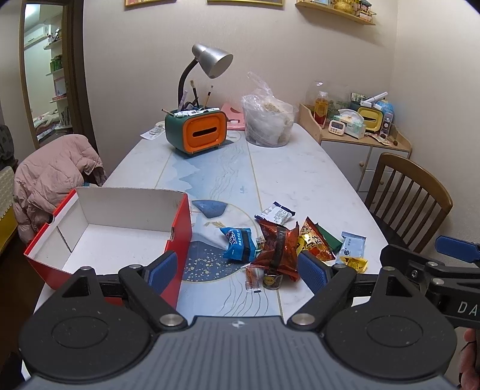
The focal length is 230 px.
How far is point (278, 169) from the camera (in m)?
0.727
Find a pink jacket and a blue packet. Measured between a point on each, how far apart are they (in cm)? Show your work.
Pink jacket: pixel (49, 174), depth ≈ 79.3 cm
Blue packet: pixel (242, 248), depth ≈ 41.8 cm
Gap in the image plane ≈ 94.3 cm
Depth gap = 79.3 − 41.8 = 37.5 cm
Total distance = √(gap in the image plane² + depth gap²) = √(94.3² + 37.5²) = 101.5 cm
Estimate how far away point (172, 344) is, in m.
0.049
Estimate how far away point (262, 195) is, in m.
0.610
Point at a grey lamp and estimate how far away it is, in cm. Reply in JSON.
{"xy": [214, 60], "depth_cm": 76.5}
